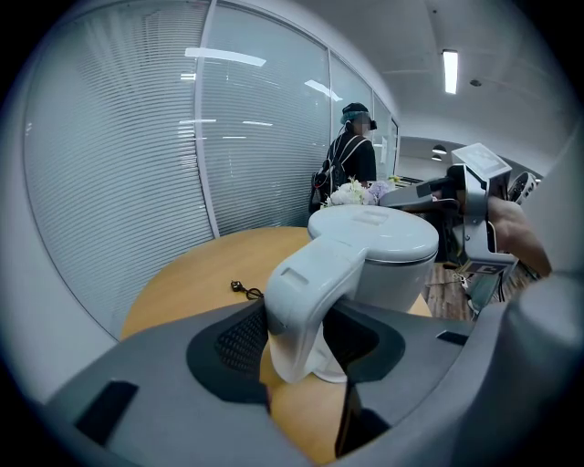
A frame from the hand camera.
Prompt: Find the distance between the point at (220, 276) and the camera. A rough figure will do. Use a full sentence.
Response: In this image, the depth of the point at (220, 276) is roughly 44 cm.

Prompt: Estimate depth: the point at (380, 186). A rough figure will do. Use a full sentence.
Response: Looking through the camera, the point at (380, 186) is about 31 cm away.

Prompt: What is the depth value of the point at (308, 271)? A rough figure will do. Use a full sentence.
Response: The distance from the camera to the point at (308, 271) is 7 cm.

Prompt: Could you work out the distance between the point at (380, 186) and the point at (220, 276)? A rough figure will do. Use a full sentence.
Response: The distance separating the point at (380, 186) and the point at (220, 276) is roughly 57 cm.

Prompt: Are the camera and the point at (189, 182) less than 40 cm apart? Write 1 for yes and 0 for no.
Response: 0

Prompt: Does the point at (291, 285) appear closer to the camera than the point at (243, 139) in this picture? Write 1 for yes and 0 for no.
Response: 1

